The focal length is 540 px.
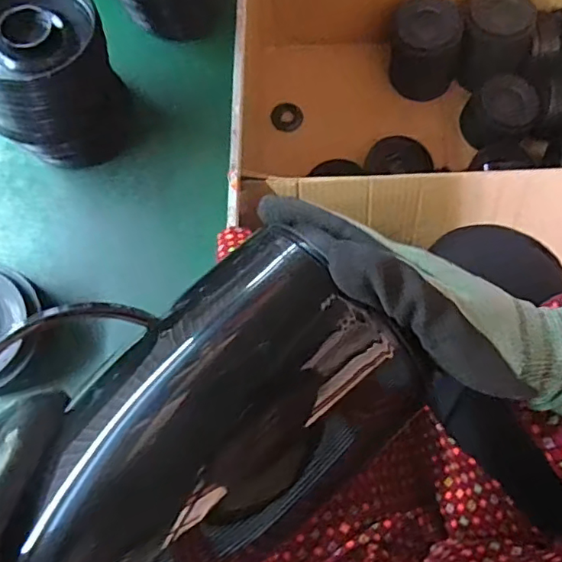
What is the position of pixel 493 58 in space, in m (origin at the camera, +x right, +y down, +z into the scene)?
(0.398, -0.417, 0.962)

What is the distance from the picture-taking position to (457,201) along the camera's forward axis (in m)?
0.649

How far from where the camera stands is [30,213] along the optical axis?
61.1 cm

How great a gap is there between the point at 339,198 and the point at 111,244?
0.860ft

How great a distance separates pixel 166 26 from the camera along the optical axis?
64.2cm

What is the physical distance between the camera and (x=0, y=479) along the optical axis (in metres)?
0.230

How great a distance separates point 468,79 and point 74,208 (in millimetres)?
756

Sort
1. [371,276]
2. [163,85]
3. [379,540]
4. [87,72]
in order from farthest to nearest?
[163,85] → [87,72] → [379,540] → [371,276]

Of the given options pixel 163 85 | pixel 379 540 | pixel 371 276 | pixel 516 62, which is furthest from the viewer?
pixel 516 62

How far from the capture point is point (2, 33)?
48.8 cm

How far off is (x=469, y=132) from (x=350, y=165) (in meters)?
0.262

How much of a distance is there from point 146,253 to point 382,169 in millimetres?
518

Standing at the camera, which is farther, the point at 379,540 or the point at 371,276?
the point at 379,540

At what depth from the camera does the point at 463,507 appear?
45.1cm

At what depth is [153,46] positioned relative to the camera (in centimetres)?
65.7

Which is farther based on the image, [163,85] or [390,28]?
[390,28]

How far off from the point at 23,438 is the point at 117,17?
0.574 m

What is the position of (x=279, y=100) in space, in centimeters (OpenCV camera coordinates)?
(-0.2, -35.6, 105.1)

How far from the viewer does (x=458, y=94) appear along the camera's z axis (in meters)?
1.006

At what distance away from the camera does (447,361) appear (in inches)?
9.37

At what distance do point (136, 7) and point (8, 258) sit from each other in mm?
316

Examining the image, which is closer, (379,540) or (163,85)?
(379,540)

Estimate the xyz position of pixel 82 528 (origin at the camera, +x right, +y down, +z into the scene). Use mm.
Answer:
(-89, 112, 264)
